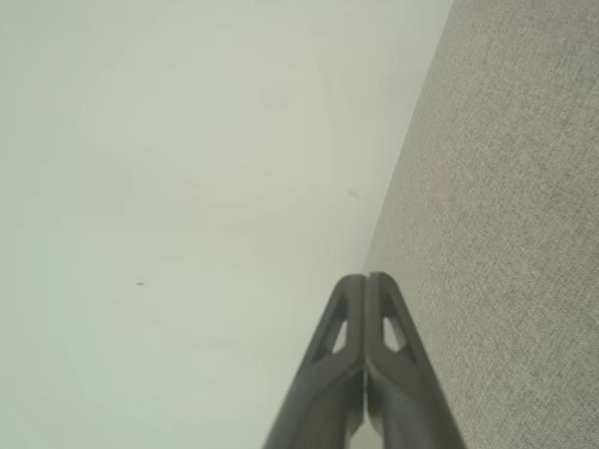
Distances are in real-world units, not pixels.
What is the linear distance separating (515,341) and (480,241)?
0.075m

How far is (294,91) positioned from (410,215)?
0.902ft

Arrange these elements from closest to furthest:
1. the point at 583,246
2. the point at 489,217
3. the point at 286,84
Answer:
the point at 583,246
the point at 489,217
the point at 286,84

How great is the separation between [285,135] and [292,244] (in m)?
0.145

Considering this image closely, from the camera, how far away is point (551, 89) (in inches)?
9.55

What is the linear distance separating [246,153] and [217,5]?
16.4cm

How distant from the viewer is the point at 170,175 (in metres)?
0.654

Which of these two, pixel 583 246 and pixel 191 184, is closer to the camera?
pixel 583 246

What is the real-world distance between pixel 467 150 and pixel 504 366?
16.1cm

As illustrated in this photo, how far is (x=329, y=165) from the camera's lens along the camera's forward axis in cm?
65.3

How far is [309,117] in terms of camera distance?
63.3cm

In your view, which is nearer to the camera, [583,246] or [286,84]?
[583,246]

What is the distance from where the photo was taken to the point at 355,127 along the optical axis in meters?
0.635

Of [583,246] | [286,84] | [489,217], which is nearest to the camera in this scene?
[583,246]

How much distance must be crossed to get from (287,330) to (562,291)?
55.5cm

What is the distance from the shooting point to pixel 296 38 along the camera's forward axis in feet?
1.982

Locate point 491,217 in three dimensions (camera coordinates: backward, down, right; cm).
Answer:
(-26.9, -0.5, 10.8)

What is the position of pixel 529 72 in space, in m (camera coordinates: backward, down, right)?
(-0.272, -0.086, 0.129)

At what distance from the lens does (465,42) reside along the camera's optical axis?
389 mm

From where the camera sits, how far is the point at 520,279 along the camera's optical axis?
0.744 feet

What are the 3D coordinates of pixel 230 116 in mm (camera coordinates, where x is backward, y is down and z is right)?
(-633, -129, -80)

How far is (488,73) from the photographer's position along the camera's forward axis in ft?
1.074
